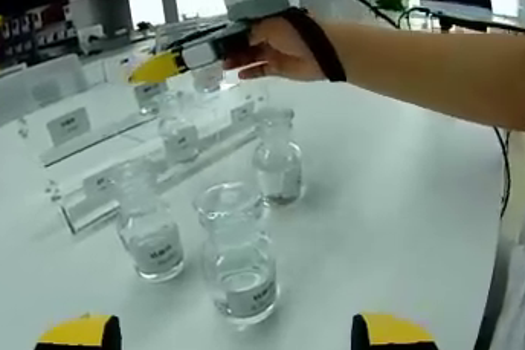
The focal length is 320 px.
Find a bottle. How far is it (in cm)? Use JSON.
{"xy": [276, 159], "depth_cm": 29.4}
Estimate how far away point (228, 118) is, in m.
0.450
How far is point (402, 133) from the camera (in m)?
0.426
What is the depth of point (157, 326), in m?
0.201
